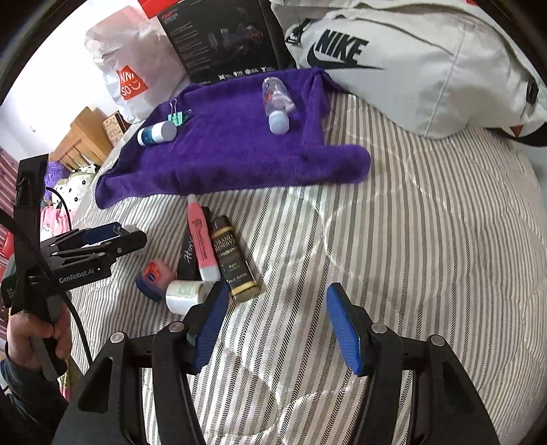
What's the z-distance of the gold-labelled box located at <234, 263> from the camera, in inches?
6.4 inches

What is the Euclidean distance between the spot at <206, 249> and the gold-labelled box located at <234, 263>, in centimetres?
2.8 centimetres

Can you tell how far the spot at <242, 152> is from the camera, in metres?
0.227 metres

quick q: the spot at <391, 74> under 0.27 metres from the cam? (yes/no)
yes

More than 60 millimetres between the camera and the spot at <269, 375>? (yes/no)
yes

